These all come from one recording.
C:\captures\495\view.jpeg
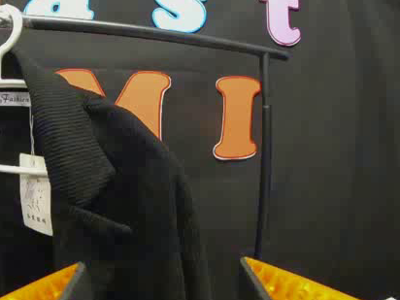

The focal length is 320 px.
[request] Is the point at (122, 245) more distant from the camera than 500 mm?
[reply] no
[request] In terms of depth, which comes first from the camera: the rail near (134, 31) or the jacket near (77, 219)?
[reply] the jacket
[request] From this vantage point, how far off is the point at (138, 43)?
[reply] 974 mm
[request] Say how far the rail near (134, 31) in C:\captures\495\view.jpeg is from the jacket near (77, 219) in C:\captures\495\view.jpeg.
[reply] 282 mm
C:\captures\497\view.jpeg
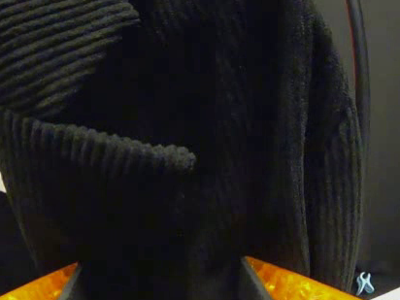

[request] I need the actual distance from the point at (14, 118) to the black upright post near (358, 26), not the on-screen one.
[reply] 381 mm
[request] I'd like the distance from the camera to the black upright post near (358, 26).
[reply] 316 mm
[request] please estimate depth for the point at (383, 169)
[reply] 1069 mm
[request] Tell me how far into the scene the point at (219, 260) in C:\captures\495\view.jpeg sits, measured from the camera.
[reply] 1130 mm
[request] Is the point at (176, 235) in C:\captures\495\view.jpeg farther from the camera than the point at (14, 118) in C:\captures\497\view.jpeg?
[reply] yes
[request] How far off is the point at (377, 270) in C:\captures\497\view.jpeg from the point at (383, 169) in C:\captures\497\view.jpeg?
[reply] 655 mm
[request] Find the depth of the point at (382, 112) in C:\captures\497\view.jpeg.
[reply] 1001 mm
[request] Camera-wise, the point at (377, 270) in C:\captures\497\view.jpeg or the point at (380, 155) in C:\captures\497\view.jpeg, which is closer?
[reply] the point at (380, 155) in C:\captures\497\view.jpeg
